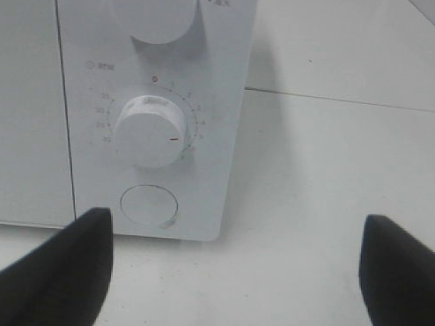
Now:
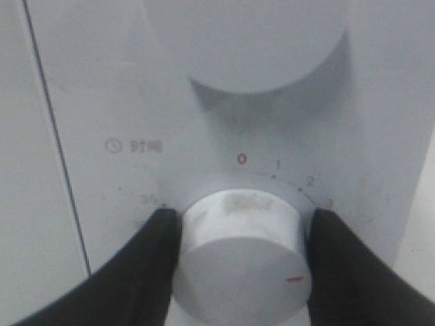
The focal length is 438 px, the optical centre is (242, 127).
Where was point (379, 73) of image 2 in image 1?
[218, 43]
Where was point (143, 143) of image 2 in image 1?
[104, 65]
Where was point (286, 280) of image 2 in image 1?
[170, 139]
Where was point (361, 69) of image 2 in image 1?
[209, 40]
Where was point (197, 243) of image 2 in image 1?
[127, 115]
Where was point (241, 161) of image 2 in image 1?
[154, 80]
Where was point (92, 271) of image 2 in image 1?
[69, 136]
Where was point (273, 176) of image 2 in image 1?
[169, 90]
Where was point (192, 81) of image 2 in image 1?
[130, 36]
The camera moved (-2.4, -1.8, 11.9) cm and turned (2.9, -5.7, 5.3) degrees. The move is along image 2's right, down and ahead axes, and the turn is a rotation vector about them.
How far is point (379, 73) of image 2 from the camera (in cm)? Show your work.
Same point in image 1: (218, 43)
Lens distortion: small
Corrected for the turn = (218, 43) rotated by (-2.9, 5.7, -5.3) degrees = (255, 66)
Disparity in x = 255 - 379 = -124 px
Pixels from centre = 255 - 242 = 13 px
Depth = (focal length × move right - pixels from centre × move ahead) / disparity = (438 × (-2.4) - 13 × 11.9) / (-124) = (-1051.2 - 154.7) / (-124) = -1205.9 / (-124) = 9.7 cm
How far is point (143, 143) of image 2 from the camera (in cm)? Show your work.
Same point in image 1: (104, 65)
Lens distortion: small
Corrected for the turn = (104, 65) rotated by (-2.9, 5.7, -5.3) degrees = (147, 99)
Disparity in y = 99 - 143 = -44 px
Pixels from centre = 99 - 127 = -28 px
Depth = (focal length × move down - pixels from centre × move ahead) / disparity = (438 × (-1.8) - (-28) × 11.9) / (-44) = (-788.4 - (-333.2)) / (-44) = -455.2 / (-44) = 10.3 cm
